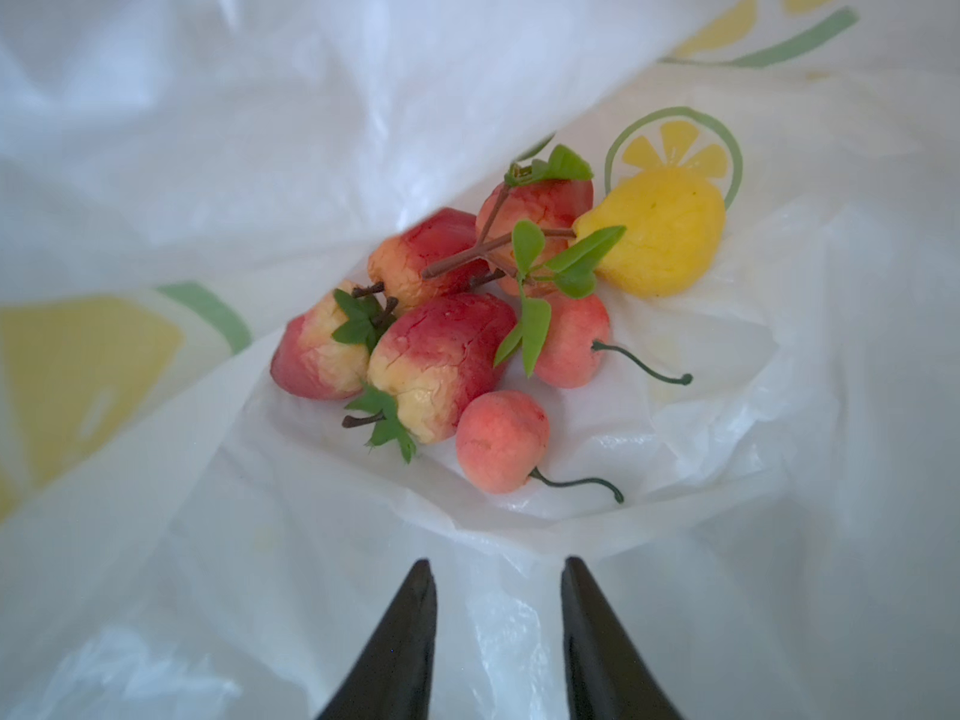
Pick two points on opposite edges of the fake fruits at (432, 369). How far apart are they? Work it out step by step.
True size ≈ 6.8 cm
Edge pixels: (397, 408), (497, 298)
Size in pixels = sqrt((497 - 397)^2 + (408 - 298)^2) = 149 px
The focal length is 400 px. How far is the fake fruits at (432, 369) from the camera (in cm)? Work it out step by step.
Depth = focal length * true size / size in pixels = 400 * 6.8 / 149 = 18.3 cm
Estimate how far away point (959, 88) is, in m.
0.217
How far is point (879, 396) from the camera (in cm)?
16.2
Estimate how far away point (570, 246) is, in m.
0.179
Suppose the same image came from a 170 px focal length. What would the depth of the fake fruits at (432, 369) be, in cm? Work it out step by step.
Depth = focal length * true size / size in pixels = 170 * 6.8 / 149 = 7.8 cm
